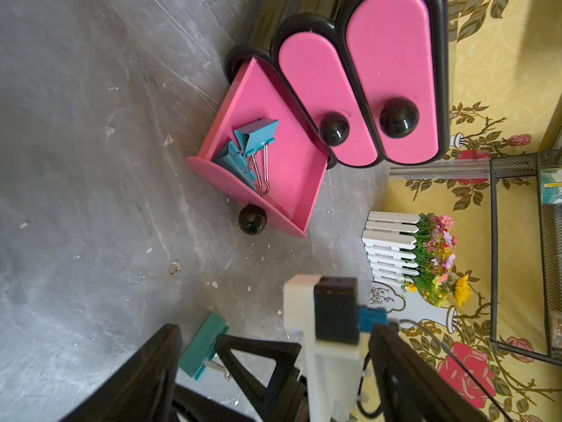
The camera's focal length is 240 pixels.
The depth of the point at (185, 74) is 203 millimeters.
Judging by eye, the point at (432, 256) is 569 millimeters from the camera.
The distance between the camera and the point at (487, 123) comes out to 629 millimeters.
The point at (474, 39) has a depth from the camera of 475 millimeters.
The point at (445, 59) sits 167 millimeters from the camera.
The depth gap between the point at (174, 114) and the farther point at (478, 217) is 517 millimeters.
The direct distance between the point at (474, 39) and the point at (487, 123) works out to 242 millimeters.
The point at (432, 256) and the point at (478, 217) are 278 millimeters apart.
